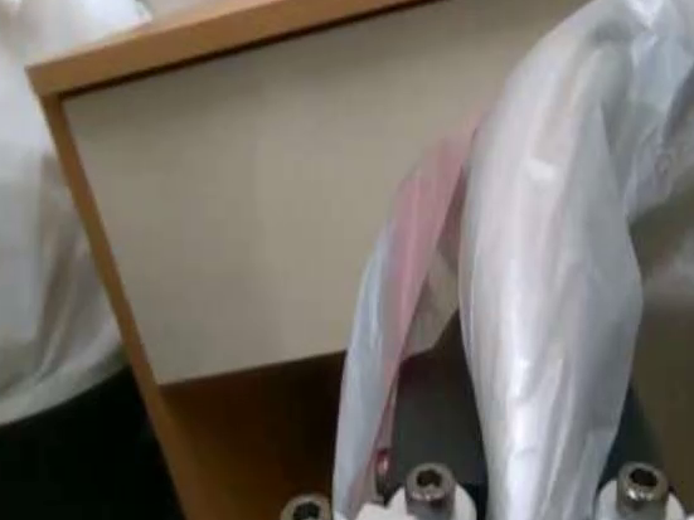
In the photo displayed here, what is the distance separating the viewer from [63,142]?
1.304ft

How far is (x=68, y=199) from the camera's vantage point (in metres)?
0.455

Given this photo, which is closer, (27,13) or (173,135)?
(173,135)

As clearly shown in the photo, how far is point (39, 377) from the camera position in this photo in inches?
17.07

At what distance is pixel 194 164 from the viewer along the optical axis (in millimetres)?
382

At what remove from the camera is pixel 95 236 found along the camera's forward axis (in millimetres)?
414

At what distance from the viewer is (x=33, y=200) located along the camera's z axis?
43.5cm

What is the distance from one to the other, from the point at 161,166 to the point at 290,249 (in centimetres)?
8.2

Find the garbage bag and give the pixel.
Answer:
(646, 204)

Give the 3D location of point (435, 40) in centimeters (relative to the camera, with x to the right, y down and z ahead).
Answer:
(4.7, -8.6, 32.7)

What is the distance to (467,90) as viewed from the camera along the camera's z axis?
1.086ft

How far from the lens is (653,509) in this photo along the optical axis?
0.087 meters

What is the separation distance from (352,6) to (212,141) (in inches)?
4.15

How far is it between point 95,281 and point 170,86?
0.519ft

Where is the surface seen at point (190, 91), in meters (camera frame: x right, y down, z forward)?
(-0.085, -0.069, 0.367)

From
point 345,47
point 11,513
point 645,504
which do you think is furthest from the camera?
point 11,513

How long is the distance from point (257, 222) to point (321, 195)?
4.3 cm

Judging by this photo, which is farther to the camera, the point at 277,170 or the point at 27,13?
the point at 27,13
